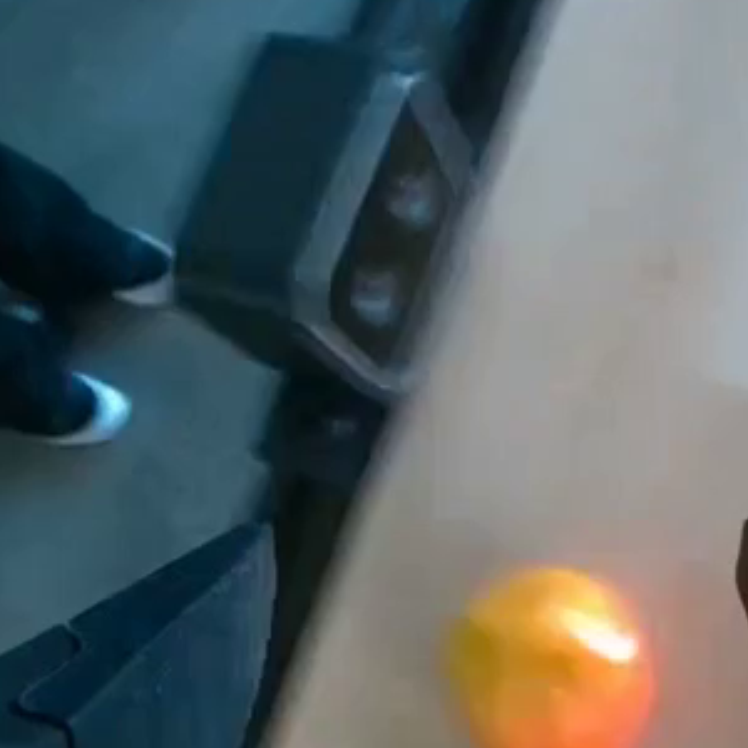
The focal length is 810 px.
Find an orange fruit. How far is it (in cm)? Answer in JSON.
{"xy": [547, 662], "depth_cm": 11.5}
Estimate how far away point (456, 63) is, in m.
0.162
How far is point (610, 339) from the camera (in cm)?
14.8
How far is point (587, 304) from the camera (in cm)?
15.0
